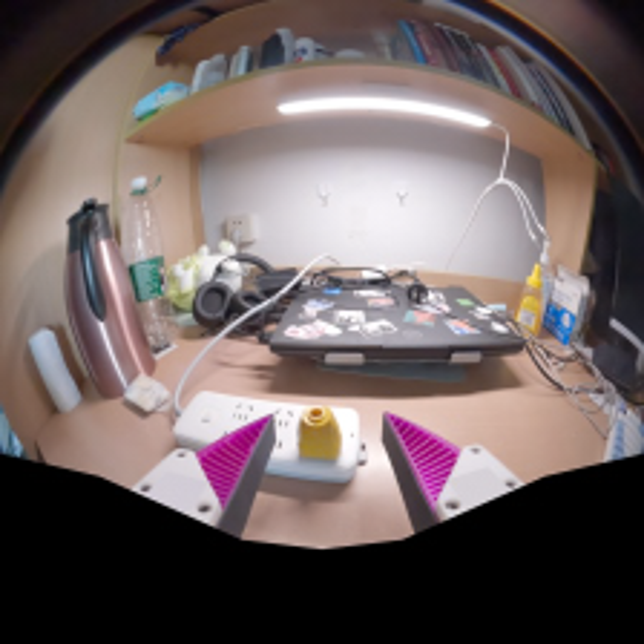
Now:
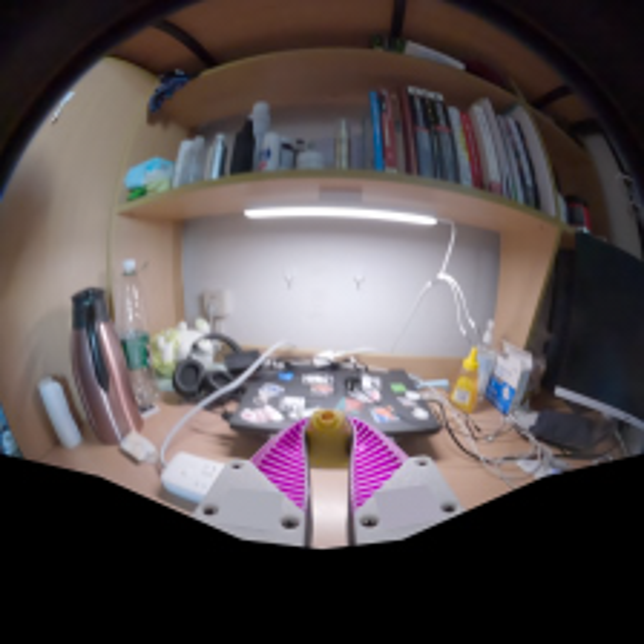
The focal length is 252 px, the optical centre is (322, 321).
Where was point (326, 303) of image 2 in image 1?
[367, 219]
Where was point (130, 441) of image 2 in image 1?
[138, 387]
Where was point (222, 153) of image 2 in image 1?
[248, 58]
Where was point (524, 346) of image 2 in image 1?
[580, 272]
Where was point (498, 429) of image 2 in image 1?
[568, 357]
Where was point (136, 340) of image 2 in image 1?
[146, 263]
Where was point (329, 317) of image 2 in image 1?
[371, 235]
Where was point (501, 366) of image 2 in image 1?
[559, 291]
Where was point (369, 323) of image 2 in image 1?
[415, 242]
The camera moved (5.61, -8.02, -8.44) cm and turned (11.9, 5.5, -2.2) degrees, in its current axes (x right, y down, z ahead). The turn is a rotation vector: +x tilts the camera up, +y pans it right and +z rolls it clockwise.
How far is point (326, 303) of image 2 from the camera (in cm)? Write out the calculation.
Match in image 1: (367, 219)
Lens distortion: too large to triangulate
Estimated depth ≈ 79.8 cm
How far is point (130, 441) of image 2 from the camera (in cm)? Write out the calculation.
Match in image 1: (138, 387)
Lens distortion: too large to triangulate
Estimated depth ≈ 30.3 cm
